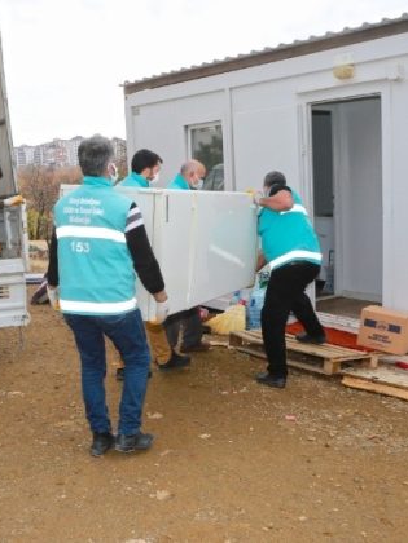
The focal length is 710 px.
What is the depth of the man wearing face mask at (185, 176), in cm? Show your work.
Edge pixels: (168, 184), (202, 184)
Actual size ≈ 30.1 cm
Size in pixels = 202 - 168 = 34 px
Depth = focal length · actual size / size in pixels = 710 · 30.1 / 34 = 628.6 cm
